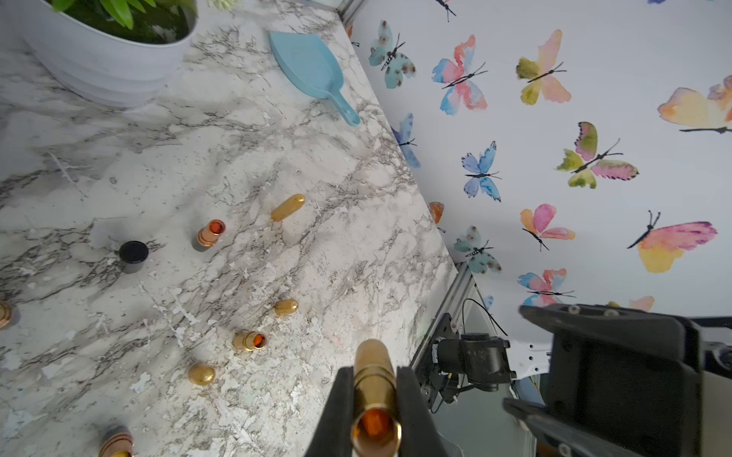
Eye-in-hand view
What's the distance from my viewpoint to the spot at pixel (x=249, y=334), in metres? approximately 0.279 metres
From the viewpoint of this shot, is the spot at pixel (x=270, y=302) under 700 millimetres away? yes
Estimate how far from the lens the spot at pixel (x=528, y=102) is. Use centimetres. approximately 55.3 centimetres
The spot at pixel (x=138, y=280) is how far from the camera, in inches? approximately 10.1 inches
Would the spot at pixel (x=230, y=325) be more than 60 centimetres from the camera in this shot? no
